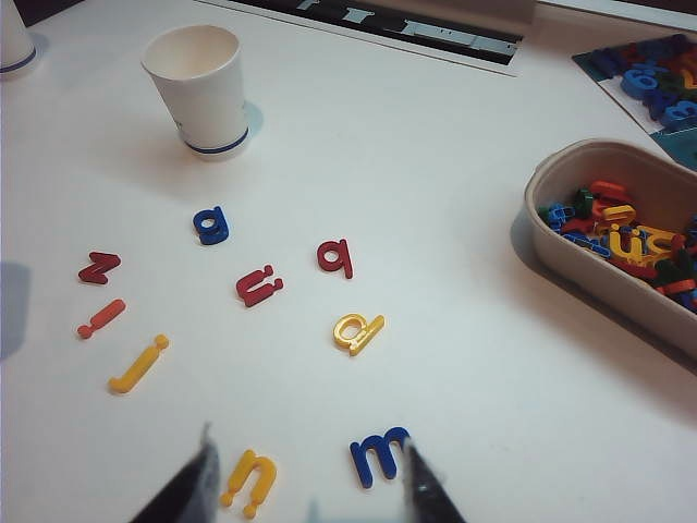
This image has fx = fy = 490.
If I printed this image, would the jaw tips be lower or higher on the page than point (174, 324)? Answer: Lower
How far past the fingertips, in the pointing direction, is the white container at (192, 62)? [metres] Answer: 0.364 metres
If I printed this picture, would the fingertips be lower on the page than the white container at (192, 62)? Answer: Yep
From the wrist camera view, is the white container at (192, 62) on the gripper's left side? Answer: Yep
